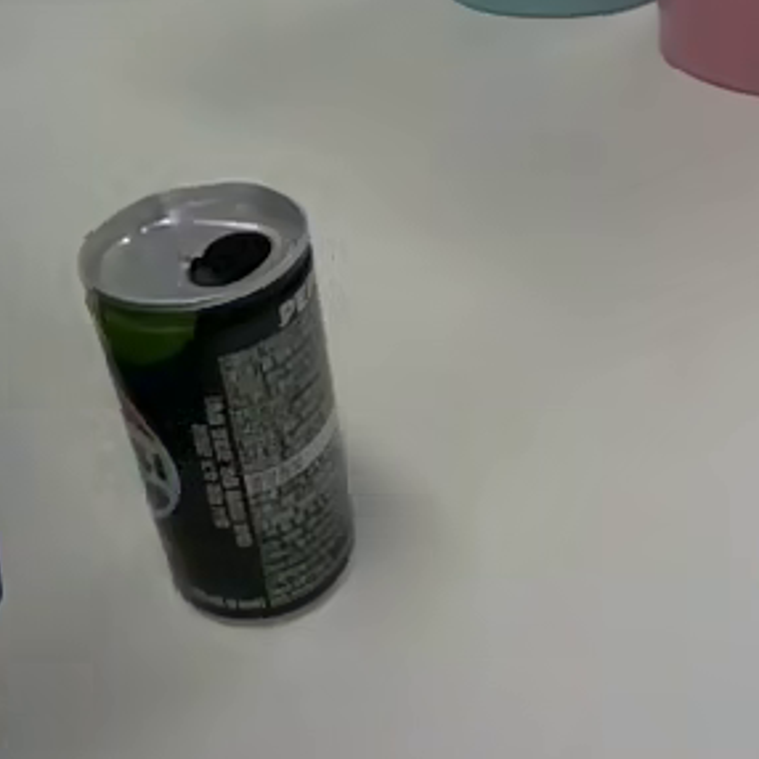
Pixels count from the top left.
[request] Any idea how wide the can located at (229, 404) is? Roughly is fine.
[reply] Roughly 2 inches
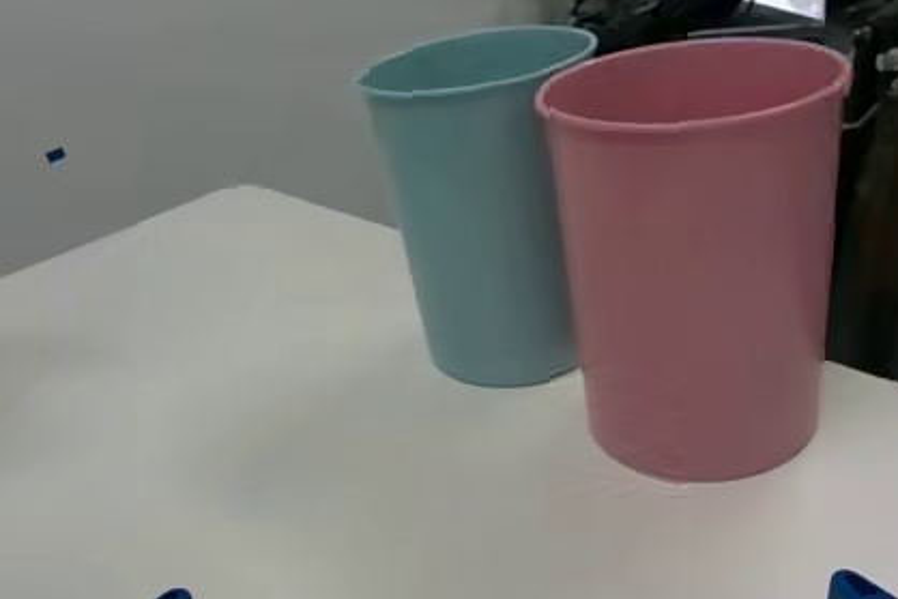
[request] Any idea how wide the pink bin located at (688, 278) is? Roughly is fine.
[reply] Roughly 6 inches
